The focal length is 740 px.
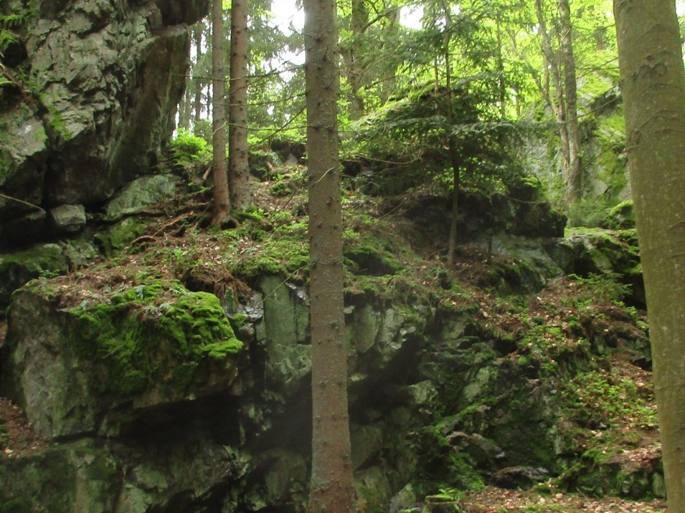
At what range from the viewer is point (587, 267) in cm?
1409

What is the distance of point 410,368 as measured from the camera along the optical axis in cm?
1086

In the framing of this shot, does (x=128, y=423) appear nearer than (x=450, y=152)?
Yes

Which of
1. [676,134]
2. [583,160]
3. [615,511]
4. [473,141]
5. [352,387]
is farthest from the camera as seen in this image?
[583,160]

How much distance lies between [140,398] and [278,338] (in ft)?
6.92

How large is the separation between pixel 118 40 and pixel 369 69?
4.35 m

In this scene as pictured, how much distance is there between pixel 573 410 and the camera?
1053cm

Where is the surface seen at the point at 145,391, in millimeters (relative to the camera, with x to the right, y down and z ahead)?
(-2409, 1674, 9029)

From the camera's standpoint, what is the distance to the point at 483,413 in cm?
1056

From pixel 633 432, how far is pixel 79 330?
24.5 ft

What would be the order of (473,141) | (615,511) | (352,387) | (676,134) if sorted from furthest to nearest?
(473,141) → (352,387) → (615,511) → (676,134)

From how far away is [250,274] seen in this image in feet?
34.8

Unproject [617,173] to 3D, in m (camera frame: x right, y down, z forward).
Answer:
(6.81, -2.02, 18.61)

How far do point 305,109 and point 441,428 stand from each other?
4.76 meters

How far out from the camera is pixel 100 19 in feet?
41.5

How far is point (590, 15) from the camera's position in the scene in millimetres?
22427

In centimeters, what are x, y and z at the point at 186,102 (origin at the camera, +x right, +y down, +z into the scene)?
(-433, -424, 2112)

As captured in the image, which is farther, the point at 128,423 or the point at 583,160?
the point at 583,160

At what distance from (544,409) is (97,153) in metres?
8.00

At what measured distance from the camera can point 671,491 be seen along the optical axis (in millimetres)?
2819

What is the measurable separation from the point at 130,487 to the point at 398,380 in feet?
13.1

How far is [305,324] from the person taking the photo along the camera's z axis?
10420mm

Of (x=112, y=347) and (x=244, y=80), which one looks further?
(x=244, y=80)
